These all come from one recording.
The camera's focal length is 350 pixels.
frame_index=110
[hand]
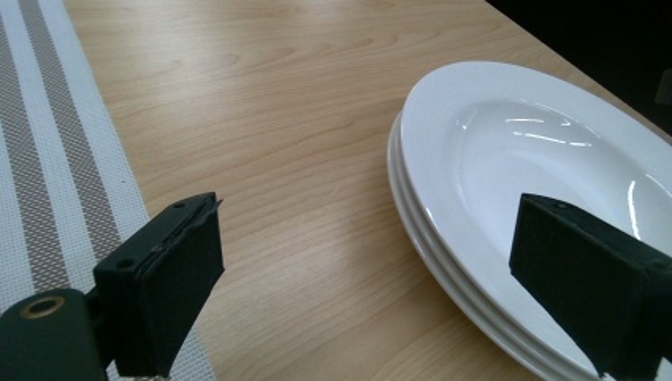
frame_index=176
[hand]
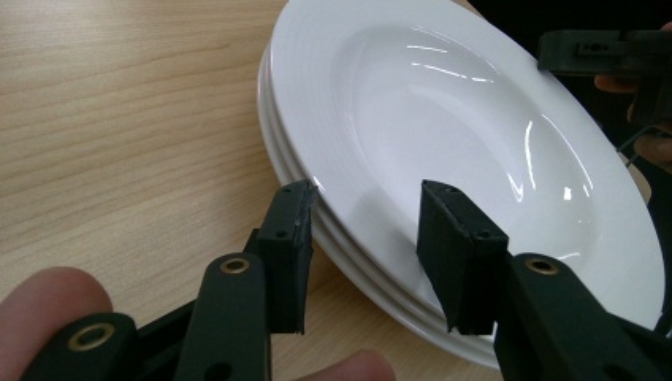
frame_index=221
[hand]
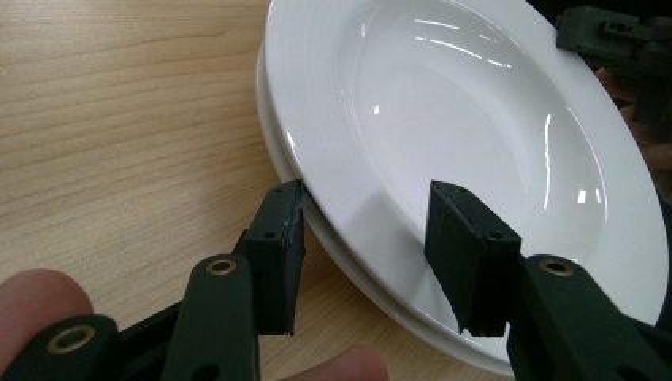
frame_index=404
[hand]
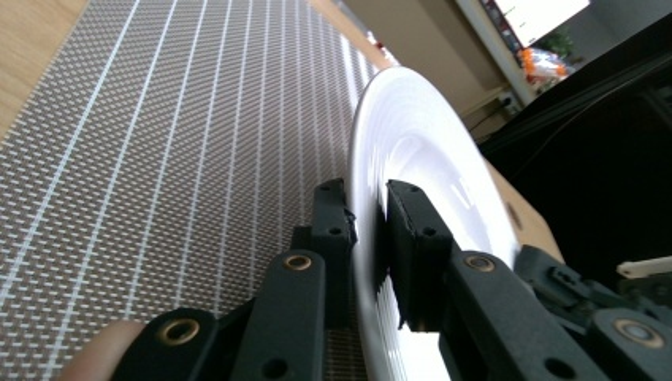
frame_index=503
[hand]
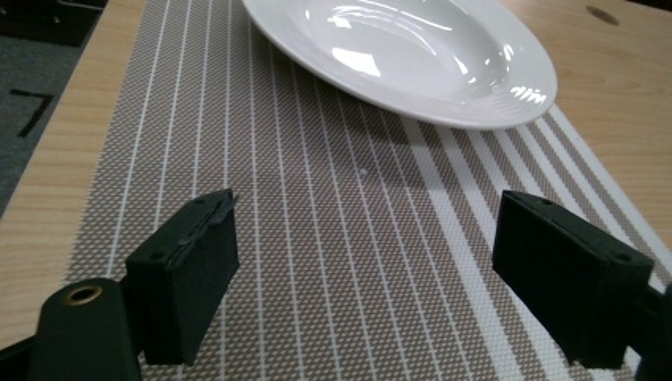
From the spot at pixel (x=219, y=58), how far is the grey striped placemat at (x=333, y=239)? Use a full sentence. The direct distance between the spot at pixel (x=219, y=58) and the grey striped placemat at (x=333, y=239) works out to 13.0 centimeters.
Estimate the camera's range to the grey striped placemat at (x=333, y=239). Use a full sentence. The distance from the camera to the grey striped placemat at (x=333, y=239) is 15.0 centimeters.
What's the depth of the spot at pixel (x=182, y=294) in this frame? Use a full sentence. The camera sees the spot at pixel (x=182, y=294) at a depth of 6.5 centimeters.
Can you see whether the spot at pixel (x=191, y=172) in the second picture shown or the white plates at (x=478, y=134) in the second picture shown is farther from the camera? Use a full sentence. Checking the spot at pixel (x=191, y=172) in the second picture shown against the white plates at (x=478, y=134) in the second picture shown, the farther from the camera turns out to be the white plates at (x=478, y=134) in the second picture shown.
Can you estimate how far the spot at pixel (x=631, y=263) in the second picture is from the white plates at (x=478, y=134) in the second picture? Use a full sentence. In the real scene, the white plates at (x=478, y=134) in the second picture and the spot at pixel (x=631, y=263) in the second picture are separated by 10.1 centimeters, point to point.
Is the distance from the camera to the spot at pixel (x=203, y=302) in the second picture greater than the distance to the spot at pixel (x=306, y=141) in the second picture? no
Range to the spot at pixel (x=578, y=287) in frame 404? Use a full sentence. The z-distance from the camera to the spot at pixel (x=578, y=287) in frame 404 is 21.6 centimeters.
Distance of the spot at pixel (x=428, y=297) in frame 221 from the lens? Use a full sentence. The distance between the lens and the spot at pixel (x=428, y=297) in frame 221 is 9.5 centimeters.
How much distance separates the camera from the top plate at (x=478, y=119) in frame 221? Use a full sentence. The camera is separated from the top plate at (x=478, y=119) in frame 221 by 19.3 centimeters.
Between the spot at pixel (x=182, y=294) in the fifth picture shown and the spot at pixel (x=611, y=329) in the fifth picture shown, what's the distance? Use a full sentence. The spot at pixel (x=611, y=329) in the fifth picture shown lies at a distance from the spot at pixel (x=182, y=294) in the fifth picture shown of about 8.1 centimeters.
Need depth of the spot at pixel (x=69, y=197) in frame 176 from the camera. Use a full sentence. The depth of the spot at pixel (x=69, y=197) in frame 176 is 12.2 centimeters.
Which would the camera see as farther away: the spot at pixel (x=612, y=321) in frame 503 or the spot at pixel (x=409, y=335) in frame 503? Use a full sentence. Of the spot at pixel (x=612, y=321) in frame 503 and the spot at pixel (x=409, y=335) in frame 503, the more distant from the viewpoint is the spot at pixel (x=409, y=335) in frame 503.
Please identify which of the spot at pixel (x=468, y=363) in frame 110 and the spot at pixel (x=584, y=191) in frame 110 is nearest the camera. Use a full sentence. Between the spot at pixel (x=468, y=363) in frame 110 and the spot at pixel (x=584, y=191) in frame 110, the one that comes first in depth is the spot at pixel (x=468, y=363) in frame 110.
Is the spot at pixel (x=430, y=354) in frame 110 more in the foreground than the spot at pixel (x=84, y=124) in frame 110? yes
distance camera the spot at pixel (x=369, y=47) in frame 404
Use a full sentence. The spot at pixel (x=369, y=47) in frame 404 is at a depth of 34.6 centimeters.
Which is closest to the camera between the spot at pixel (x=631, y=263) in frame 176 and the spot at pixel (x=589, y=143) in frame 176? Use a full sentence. For the spot at pixel (x=631, y=263) in frame 176 versus the spot at pixel (x=589, y=143) in frame 176, closer to the camera is the spot at pixel (x=631, y=263) in frame 176.
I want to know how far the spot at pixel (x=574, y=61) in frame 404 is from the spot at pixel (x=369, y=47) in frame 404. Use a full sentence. As the crow flies, the spot at pixel (x=574, y=61) in frame 404 to the spot at pixel (x=369, y=47) in frame 404 is 261.8 centimeters.
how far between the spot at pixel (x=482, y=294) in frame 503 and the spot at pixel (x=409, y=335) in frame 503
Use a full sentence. The estimated distance from the spot at pixel (x=409, y=335) in frame 503 to the spot at pixel (x=482, y=294) in frame 503 is 4.2 centimeters.
